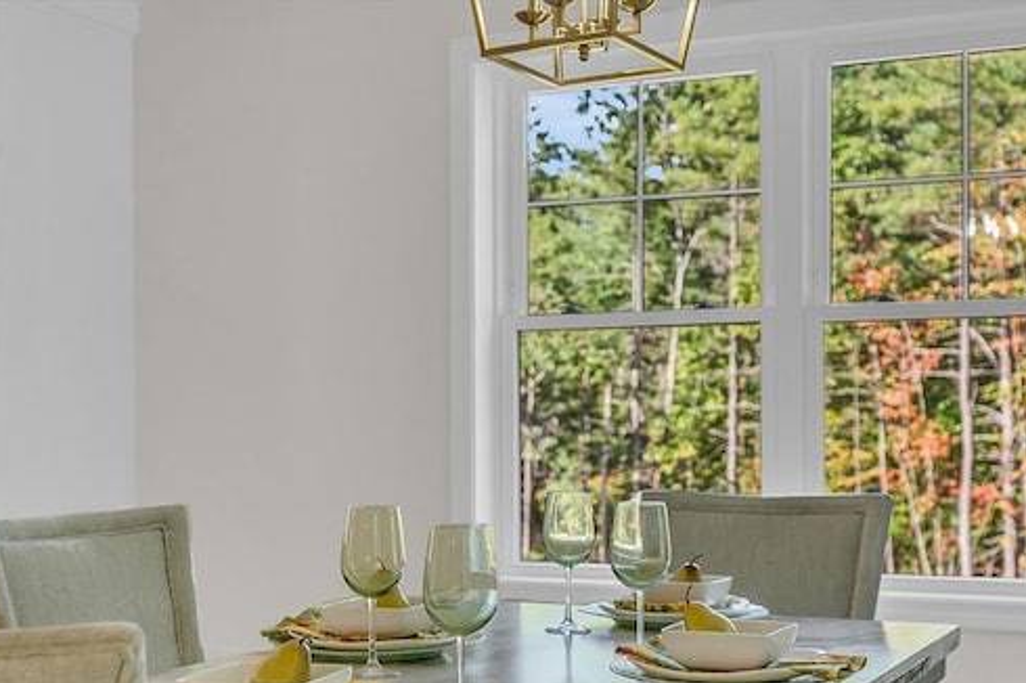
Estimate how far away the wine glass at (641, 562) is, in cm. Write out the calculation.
Opposite edges: (640, 498), (640, 644)
Real size ≈ 20.3 cm
Apparent size = 644 - 498 = 146 px
Focal length ≈ 1460 px
Depth = focal length · real size / apparent size = 1460 · 20.3 / 146 = 203.0 cm
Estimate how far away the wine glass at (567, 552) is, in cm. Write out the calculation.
Opposite edges: (569, 489), (569, 635)
Real size ≈ 22.2 cm
Apparent size = 635 - 489 = 146 px
Depth = focal length · real size / apparent size = 1460 · 22.2 / 146 = 222.0 cm
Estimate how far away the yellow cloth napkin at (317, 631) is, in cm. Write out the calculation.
Opposite edges: (261, 631), (439, 631)
Real size ≈ 26.4 cm
Apparent size = 439 - 261 = 178 px
Depth = focal length · real size / apparent size = 1460 · 26.4 / 178 = 216.5 cm
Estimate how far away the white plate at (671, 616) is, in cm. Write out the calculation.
Opposite edges: (584, 612), (766, 609)
Real size ≈ 29.8 cm
Apparent size = √((766 - 584)² + (612 - 609)²) = 182 px
Depth = focal length · real size / apparent size = 1460 · 29.8 / 182 = 239.1 cm
